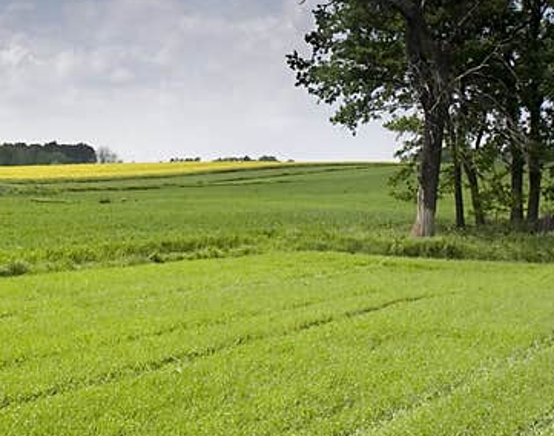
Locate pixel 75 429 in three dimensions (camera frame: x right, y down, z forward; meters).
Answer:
(-1.75, 1.81, 6.80)

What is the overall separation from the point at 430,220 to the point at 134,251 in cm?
1021

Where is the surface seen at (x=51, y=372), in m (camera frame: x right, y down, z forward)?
(-2.49, 1.68, 8.56)

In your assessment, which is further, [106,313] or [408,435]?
[106,313]

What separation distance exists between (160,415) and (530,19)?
27.0 m

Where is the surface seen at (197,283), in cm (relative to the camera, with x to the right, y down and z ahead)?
(-165, 131, 1585)

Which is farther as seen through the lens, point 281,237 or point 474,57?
point 474,57

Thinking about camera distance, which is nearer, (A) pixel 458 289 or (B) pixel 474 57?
(A) pixel 458 289

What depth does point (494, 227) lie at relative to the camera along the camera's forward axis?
1135 inches

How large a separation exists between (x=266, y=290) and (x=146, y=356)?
573 centimetres

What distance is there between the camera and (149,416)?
718 cm

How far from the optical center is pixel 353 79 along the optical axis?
29.9 metres

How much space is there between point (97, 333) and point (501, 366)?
533 cm

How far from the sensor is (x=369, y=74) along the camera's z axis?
29.7 metres

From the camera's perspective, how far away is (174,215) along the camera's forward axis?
3544cm

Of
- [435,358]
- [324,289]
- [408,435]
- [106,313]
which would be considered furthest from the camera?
[324,289]

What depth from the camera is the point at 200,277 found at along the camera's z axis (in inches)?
660

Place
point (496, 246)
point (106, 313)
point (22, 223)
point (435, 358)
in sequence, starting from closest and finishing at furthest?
point (435, 358), point (106, 313), point (496, 246), point (22, 223)

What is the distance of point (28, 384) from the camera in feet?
26.6

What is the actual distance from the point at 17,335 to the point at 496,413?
6387 millimetres

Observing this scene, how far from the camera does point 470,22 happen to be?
2896cm

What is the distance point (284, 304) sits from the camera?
13.5 m

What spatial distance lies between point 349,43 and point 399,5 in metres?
4.26
